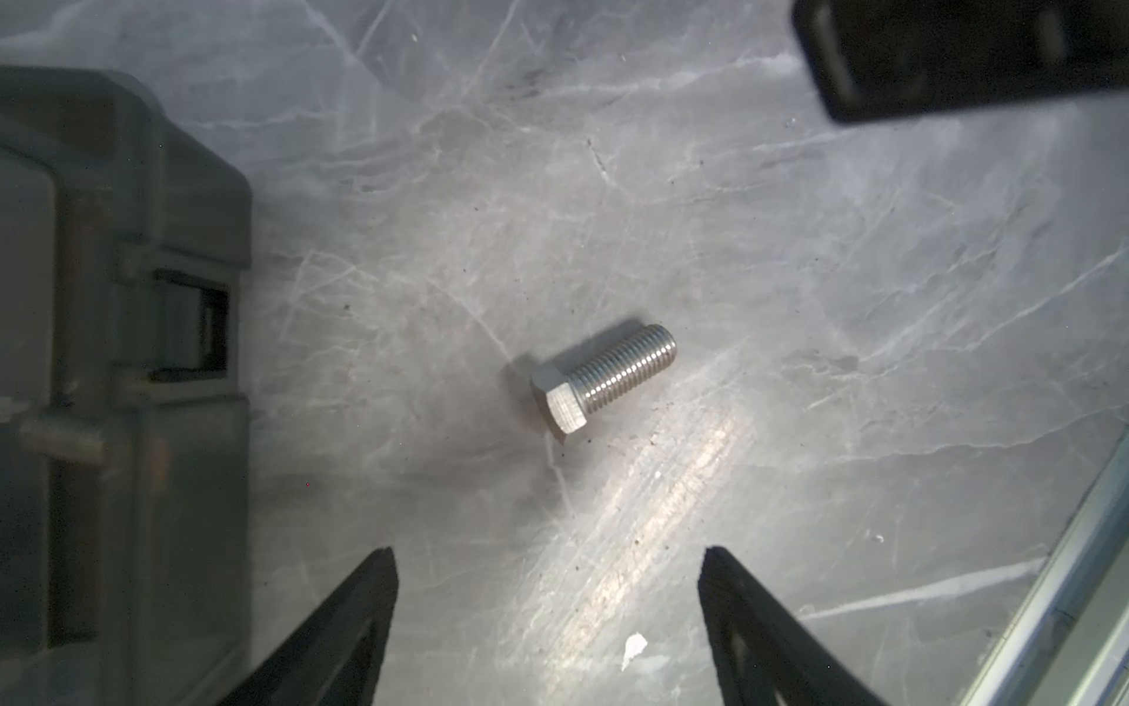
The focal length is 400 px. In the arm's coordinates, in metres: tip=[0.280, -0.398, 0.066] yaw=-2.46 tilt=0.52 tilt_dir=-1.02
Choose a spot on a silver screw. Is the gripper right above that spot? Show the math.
Silver screw: pixel (570, 395)
Going straight down, the gripper lands at: (536, 503)
Error right in the picture ≈ 0.010 m
Error up in the picture ≈ 0.037 m
Picture right, in the arm's axes = (cos(yaw), sin(yaw)) = (cos(-2.46), sin(-2.46)) = (-0.777, -0.630)
Picture up, in the arm's axes = (-sin(yaw), cos(yaw)) = (0.630, -0.777)
Move = error right × picture right + error up × picture up = 0.010 × (-0.777, -0.630) + 0.037 × (0.630, -0.777) = (0.016, -0.035) m
New position = tip + move = (0.280, -0.398) + (0.016, -0.035) = (0.296, -0.433) m
Distance to move = √(0.016² + (-0.035)²) = 0.038 m
Lined up (within 0.02 m)? 0.038 ≥ 0.02, so no
